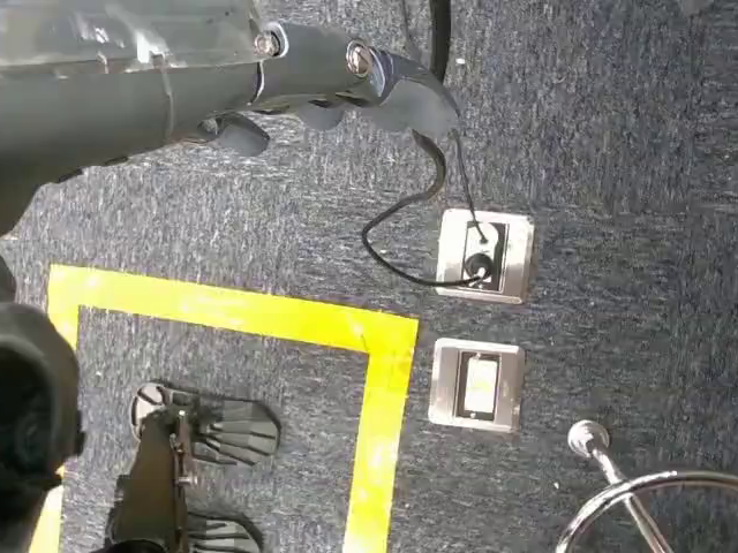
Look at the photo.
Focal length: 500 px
Input: depth from camera for pixel <473, 311>
(A) 180cm
(B) 41cm
(C) 109cm
(D) 67cm
Output: (D)
Input: Estimate the distance between the camera and pixel <565, 107>.
(A) 31cm
(B) 65cm
Output: (B)
Input: Camera distance of pixel <262, 341>?
(A) 40cm
(B) 71cm
(C) 124cm
Output: (B)
Input: Would you say pixel <263, 233> lies more than 100cm from where the camera is?
(A) Yes
(B) No
Output: (B)
Input: How far is pixel <480, 237> from me, looking through this camera?
(A) 101cm
(B) 28cm
(C) 43cm
(D) 66cm
Output: (D)
